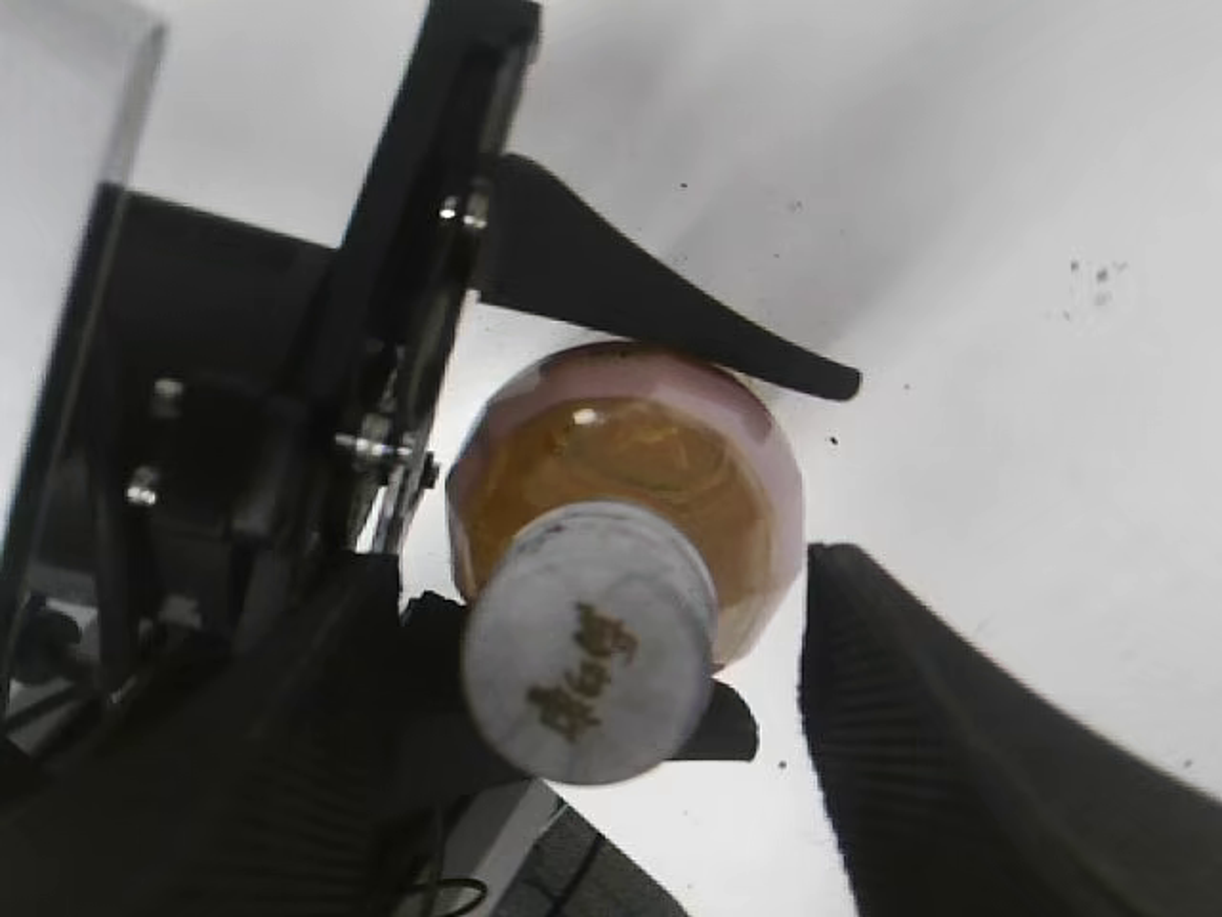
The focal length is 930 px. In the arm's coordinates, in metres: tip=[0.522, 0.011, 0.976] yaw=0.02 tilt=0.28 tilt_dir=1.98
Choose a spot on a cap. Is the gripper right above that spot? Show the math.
Cap: pixel (587, 665)
Going straight down, the gripper lands at: (607, 619)
Error right in the image ≈ -0.001 m
Error up in the image ≈ 0.002 m
Image right, in the arm's axes = (cos(yaw), sin(yaw)) = (cos(0.02), sin(0.02)) = (1.000, 0.020)
Image up, in the arm's axes = (-sin(yaw), cos(yaw)) = (-0.020, 1.000)
Move = error right * image right + error up * image up = -0.001 * (1.000, 0.020) + 0.002 * (-0.020, 1.000) = (-0.001, 0.002) m
Goal = tip + move = (0.522, 0.011) + (-0.001, 0.002) = (0.521, 0.013) m
Distance to move = sqrt((-0.001)^2 + 0.002^2) = 0.002 m
Lined up (within 0.02 m)? 0.002 < 0.02, so yes
